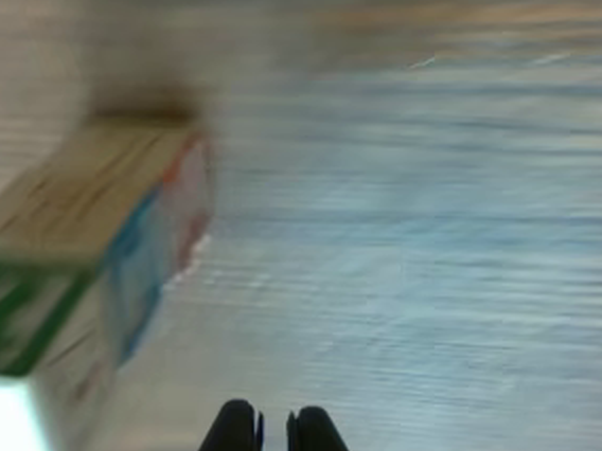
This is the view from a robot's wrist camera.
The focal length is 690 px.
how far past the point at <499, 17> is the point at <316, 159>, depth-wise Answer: Approximately 2.7 cm.
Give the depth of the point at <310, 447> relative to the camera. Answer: Approximately 7.9 cm.
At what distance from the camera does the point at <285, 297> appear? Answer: Approximately 20.0 cm.
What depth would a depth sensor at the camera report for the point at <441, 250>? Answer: Approximately 18.2 cm.
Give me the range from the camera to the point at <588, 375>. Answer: Approximately 19.7 cm.
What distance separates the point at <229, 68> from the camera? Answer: Approximately 16.3 cm.
